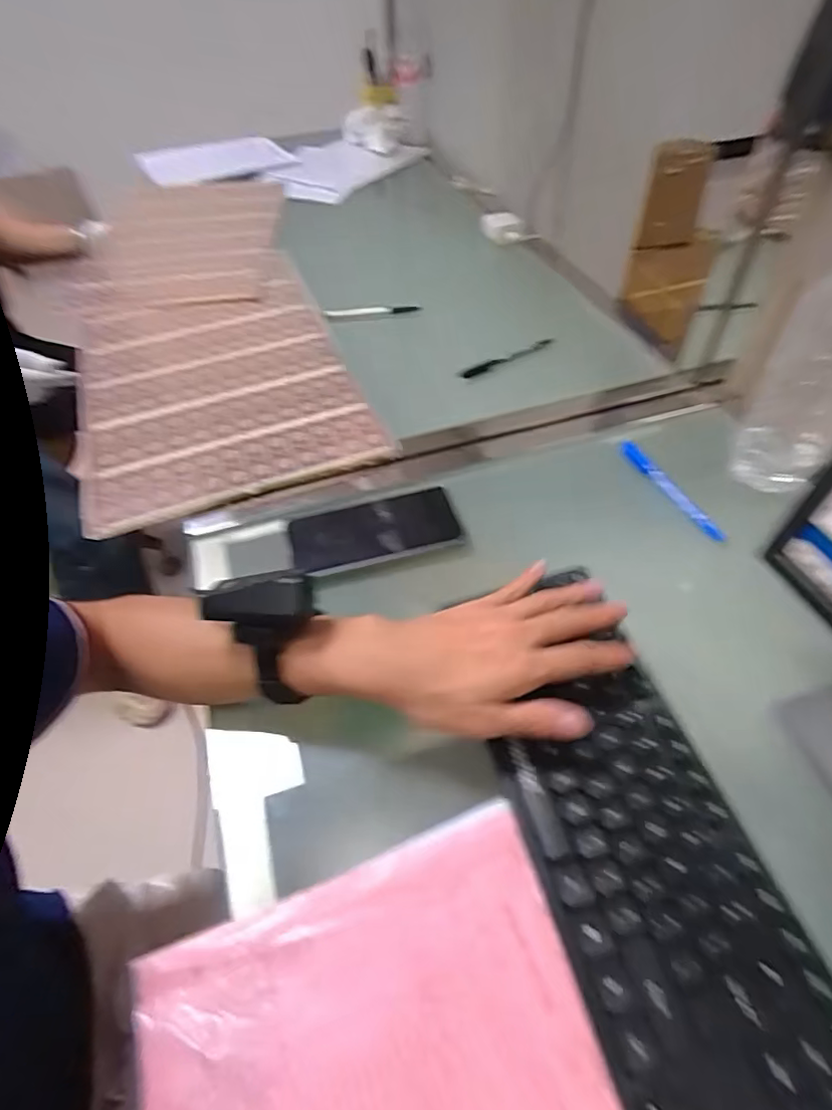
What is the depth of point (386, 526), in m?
0.510
